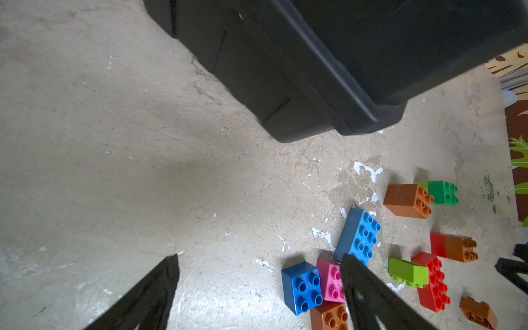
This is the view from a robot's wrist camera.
Report fingertip-to-blue brick at (301, 280) range. Give it in centimetres. Round it. Answer in a sentence.
The separation between the fingertips and the blue brick at (301, 280) measures 10 cm.
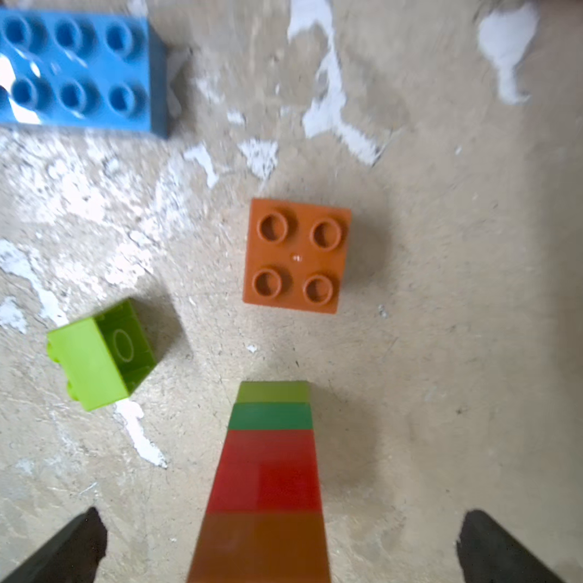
Report fingertip-to-lime brick at (256, 390) range. Give it in centimetres. Round it. Answer in a sentence.
The separation between the fingertips and the lime brick at (256, 390) measures 7 cm.
